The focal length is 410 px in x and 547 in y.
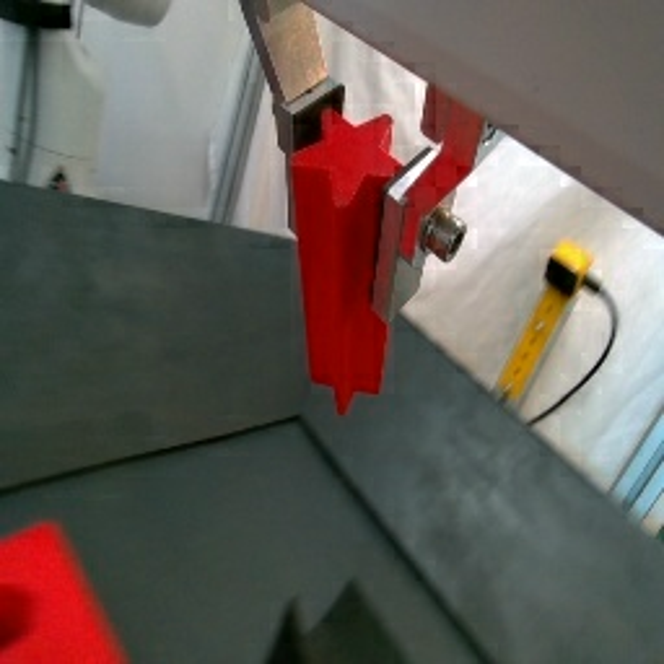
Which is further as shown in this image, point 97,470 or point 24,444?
point 97,470

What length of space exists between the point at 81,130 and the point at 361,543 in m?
0.53

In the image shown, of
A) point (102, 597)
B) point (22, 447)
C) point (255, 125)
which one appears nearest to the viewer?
point (102, 597)

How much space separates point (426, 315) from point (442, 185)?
598 millimetres

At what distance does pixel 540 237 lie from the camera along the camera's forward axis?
1.939ft

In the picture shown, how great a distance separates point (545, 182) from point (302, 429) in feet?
1.46

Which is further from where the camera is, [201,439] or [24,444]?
[201,439]

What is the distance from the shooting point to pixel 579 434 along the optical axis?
57.2 centimetres

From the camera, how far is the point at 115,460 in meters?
0.41

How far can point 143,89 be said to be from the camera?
2.850 ft

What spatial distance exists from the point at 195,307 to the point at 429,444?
32.9 centimetres

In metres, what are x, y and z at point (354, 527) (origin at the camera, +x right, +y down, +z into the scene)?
(0.037, 0.178, 0.498)

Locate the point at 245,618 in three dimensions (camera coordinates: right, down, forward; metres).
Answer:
(-0.070, 0.188, 0.357)

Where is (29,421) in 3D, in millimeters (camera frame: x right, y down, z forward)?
(-263, 58, 359)

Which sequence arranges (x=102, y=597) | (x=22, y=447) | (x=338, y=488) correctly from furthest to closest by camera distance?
(x=338, y=488), (x=22, y=447), (x=102, y=597)

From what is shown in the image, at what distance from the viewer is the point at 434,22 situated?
0.241 feet

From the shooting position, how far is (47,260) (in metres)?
0.39

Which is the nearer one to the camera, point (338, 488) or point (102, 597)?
point (102, 597)

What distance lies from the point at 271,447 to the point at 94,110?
1.342 feet

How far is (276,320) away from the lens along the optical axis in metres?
0.58

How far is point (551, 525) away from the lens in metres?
0.47

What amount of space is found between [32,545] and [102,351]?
170 millimetres

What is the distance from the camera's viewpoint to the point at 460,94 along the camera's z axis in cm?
7.6
